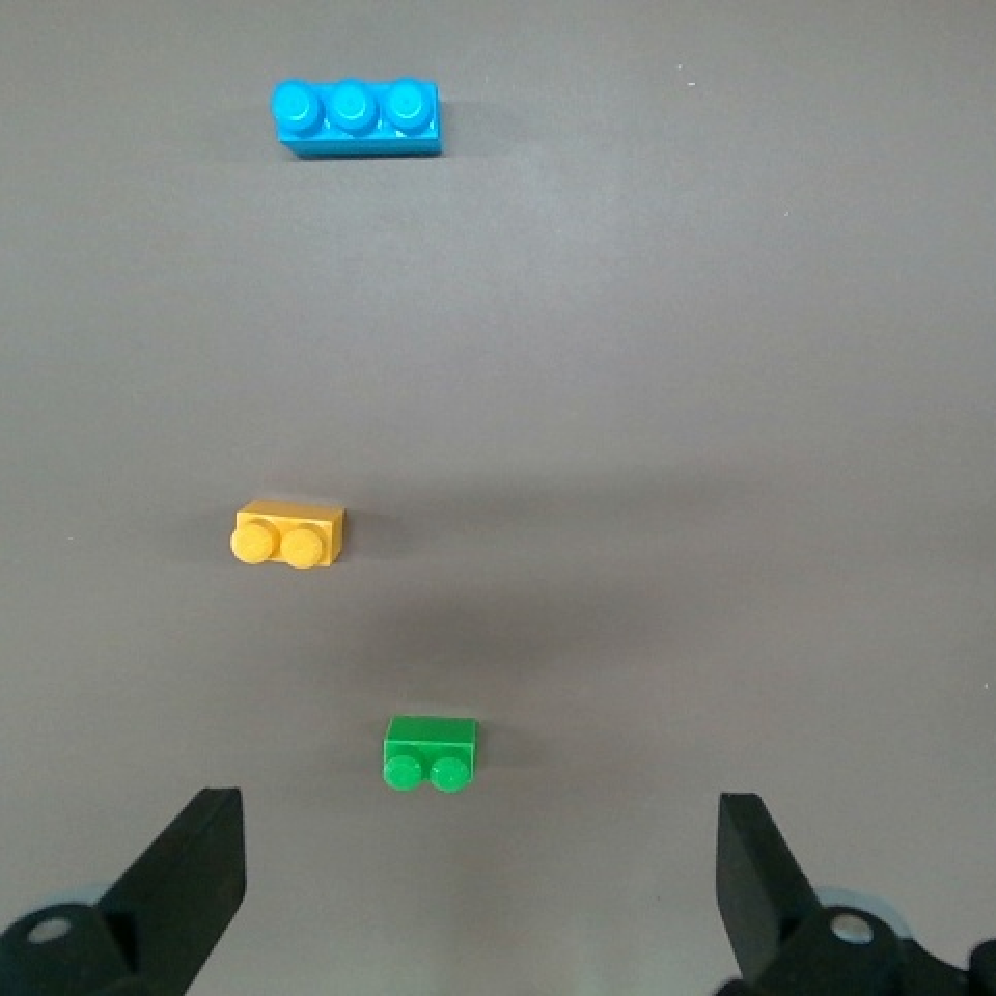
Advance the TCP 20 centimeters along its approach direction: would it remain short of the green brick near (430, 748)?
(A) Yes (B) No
(A)
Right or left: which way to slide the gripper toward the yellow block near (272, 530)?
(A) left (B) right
(A)
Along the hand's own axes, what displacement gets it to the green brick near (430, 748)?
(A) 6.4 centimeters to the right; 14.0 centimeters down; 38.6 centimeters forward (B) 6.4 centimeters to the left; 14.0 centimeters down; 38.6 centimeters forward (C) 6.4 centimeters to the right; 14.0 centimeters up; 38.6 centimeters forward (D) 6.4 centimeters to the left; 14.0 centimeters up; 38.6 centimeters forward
(B)
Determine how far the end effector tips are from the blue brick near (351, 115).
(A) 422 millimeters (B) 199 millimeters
(A)
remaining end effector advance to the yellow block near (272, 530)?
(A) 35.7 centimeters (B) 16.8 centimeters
(A)
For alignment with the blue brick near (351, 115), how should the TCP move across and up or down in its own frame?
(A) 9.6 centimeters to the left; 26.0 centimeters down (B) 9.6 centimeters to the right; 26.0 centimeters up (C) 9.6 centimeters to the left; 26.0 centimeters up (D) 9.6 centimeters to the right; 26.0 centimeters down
(C)
